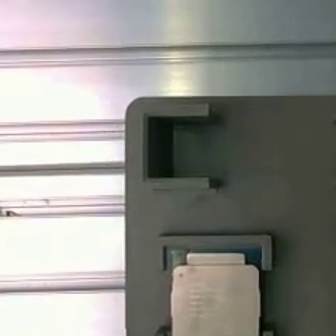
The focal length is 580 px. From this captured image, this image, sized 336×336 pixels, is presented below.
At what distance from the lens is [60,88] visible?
1.051 feet

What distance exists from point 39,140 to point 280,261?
0.14 meters

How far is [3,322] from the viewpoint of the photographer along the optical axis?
325mm

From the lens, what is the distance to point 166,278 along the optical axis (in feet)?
0.99

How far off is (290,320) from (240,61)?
13.8cm

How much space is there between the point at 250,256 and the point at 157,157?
0.07m

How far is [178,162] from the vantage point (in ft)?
0.99

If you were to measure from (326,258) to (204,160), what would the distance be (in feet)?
0.27

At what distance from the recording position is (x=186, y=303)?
0.939 feet

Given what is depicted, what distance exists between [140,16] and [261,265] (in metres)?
0.14

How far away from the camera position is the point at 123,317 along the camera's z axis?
312 mm

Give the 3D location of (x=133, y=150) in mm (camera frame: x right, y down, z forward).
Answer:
(-17, -9, 307)

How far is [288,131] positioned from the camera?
292 mm

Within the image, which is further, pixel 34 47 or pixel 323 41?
pixel 34 47

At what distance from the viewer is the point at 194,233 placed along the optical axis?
30.0 cm

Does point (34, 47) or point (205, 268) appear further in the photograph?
point (34, 47)

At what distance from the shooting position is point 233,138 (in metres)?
0.30

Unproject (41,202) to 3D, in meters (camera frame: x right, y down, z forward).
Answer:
(-0.065, 0.018, 0.323)

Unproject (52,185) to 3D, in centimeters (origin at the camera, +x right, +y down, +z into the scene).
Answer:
(-5.9, 0.9, 32.1)

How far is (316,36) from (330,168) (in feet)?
0.23
